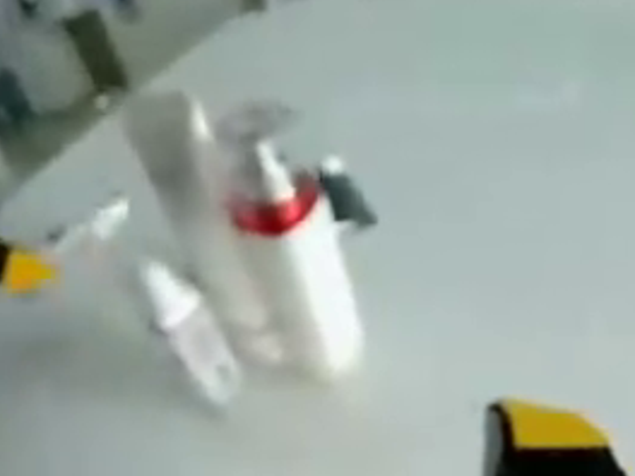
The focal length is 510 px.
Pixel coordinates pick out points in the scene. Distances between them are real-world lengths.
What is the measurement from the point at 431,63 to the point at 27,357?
0.575 m

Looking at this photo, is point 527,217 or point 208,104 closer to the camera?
point 527,217

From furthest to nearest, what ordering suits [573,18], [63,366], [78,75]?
[78,75], [573,18], [63,366]

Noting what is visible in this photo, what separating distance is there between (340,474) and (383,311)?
0.388ft

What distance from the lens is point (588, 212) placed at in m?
0.354

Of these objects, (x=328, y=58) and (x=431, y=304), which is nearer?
(x=431, y=304)

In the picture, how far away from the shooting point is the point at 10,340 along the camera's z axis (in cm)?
39.4

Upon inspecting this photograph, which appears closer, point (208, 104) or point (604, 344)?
point (604, 344)

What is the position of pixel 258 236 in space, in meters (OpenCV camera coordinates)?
(-0.027, -0.001, 0.238)

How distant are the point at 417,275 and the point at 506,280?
64 mm

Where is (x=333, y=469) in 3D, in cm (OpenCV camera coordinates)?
(1.4, 12.5, 25.6)

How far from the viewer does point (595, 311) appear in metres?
0.287

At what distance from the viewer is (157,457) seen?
0.280 metres

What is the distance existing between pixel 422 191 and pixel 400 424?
0.216 metres

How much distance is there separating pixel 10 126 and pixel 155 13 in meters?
1.924

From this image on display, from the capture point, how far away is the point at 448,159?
0.456 m

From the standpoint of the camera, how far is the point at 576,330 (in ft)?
0.925

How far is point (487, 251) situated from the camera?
355mm

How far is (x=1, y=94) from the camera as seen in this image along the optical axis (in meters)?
3.344

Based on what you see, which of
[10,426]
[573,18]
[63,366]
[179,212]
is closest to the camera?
[179,212]

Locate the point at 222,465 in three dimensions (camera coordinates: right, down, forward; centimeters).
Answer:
(-4.8, 13.2, 27.0)

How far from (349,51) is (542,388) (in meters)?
0.613

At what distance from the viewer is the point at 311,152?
531mm
